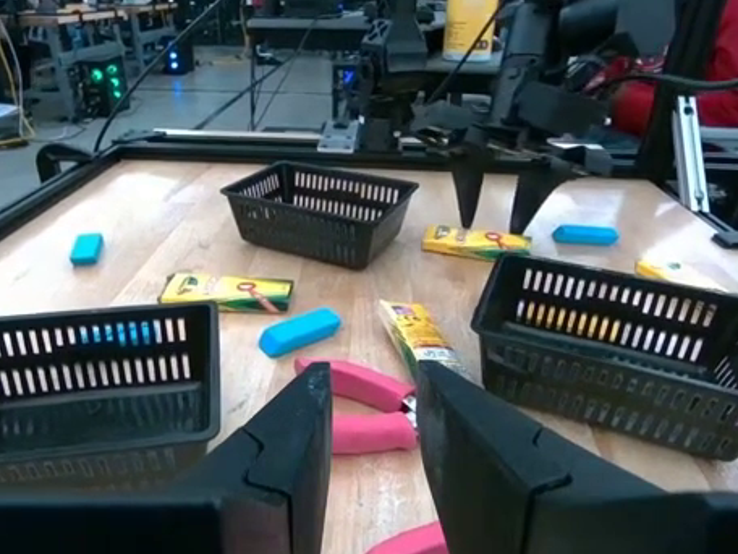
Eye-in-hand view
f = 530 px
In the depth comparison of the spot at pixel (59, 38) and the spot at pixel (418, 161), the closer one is the spot at pixel (418, 161).
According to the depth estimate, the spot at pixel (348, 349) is 36.5 centimetres from the camera.
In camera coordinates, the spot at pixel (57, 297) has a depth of 40.3 centimetres.
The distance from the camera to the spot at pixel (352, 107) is 73.0 centimetres.
